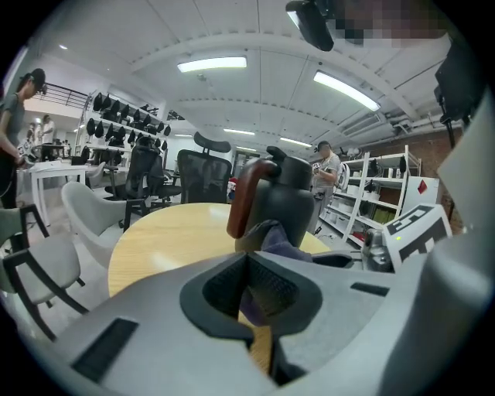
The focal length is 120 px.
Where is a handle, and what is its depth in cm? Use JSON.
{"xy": [260, 168], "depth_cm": 14.8}
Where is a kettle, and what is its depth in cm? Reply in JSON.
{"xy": [272, 189], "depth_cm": 17.8}
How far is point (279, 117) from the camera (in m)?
3.199
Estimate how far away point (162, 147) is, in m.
2.499
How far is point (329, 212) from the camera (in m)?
2.806
